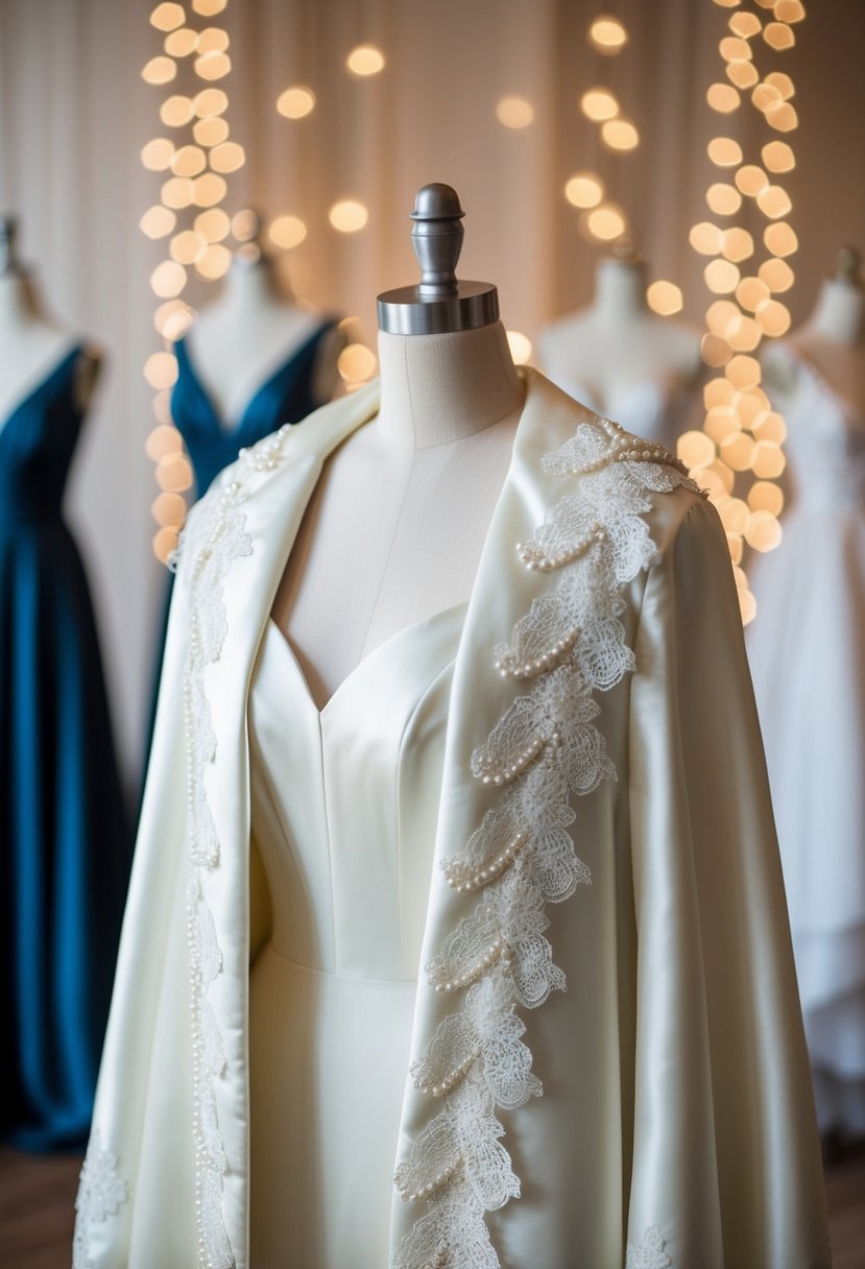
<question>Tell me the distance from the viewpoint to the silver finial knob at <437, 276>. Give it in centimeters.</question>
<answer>175.5 centimeters</answer>
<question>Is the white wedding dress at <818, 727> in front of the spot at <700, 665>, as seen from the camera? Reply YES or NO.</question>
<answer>NO</answer>
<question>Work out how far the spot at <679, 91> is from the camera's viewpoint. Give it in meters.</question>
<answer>3.943 meters</answer>
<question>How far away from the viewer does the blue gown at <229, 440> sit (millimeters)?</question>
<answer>3247 millimeters</answer>
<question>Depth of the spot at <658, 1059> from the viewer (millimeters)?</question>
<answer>1665 millimeters</answer>
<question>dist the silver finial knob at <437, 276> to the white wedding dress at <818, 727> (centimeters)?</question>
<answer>162.4 centimeters</answer>
